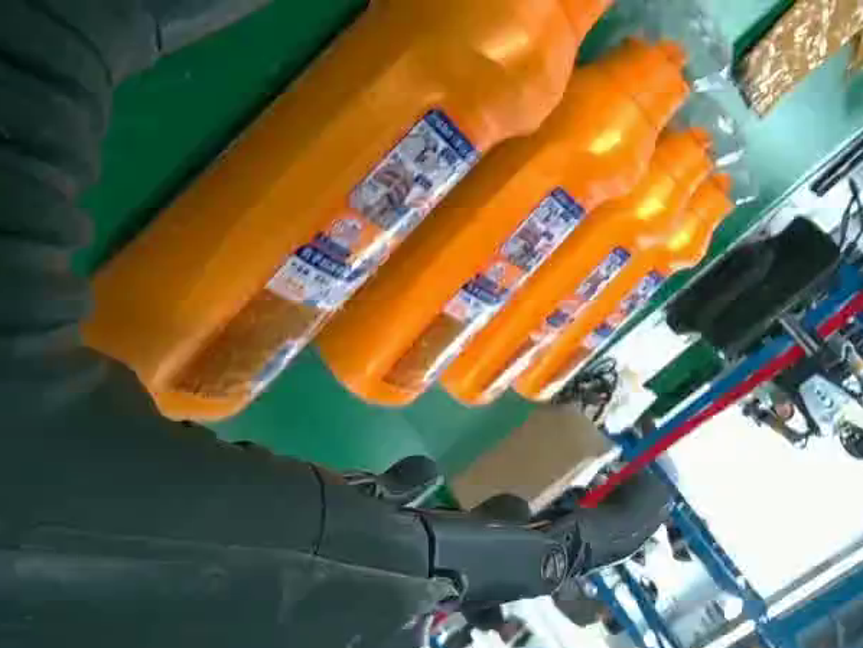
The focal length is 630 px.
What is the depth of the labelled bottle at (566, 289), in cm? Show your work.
True size ~ 28.0 cm
Opposite edges: (460, 402), (709, 138)
Apparent size = sqrt((709 - 460)**2 + (402 - 138)**2) = 363 px
Depth = focal length * true size / apparent size = 630 * 28.0 / 363 = 48.6 cm
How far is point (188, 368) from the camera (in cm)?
26.4
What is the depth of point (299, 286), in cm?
26.7
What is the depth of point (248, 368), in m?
0.281
